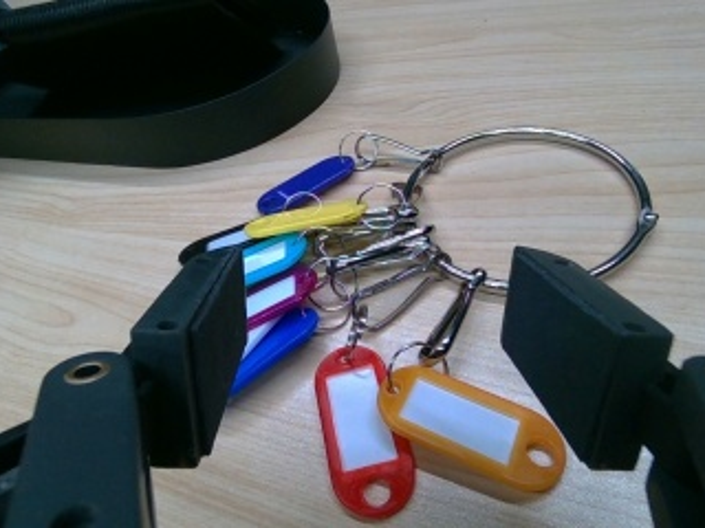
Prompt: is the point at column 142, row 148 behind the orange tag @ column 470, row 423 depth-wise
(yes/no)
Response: Yes

